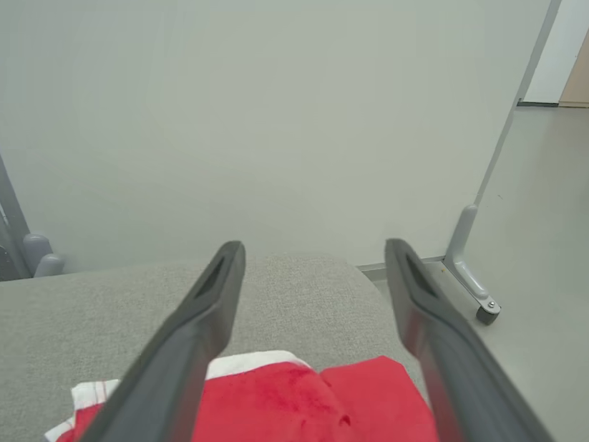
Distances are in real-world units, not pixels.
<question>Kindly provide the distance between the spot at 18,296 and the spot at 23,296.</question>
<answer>7 mm</answer>
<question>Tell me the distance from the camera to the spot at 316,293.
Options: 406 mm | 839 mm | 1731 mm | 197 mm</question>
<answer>406 mm</answer>
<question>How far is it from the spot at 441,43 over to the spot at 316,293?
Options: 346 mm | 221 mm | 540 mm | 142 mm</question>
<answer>540 mm</answer>
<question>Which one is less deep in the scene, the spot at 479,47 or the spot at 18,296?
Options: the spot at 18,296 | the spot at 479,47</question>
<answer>the spot at 18,296</answer>
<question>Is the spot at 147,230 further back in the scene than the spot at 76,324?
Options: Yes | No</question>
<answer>Yes</answer>
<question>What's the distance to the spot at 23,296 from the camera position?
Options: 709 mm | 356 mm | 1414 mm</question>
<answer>356 mm</answer>
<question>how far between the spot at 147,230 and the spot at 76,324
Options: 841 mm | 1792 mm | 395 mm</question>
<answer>395 mm</answer>
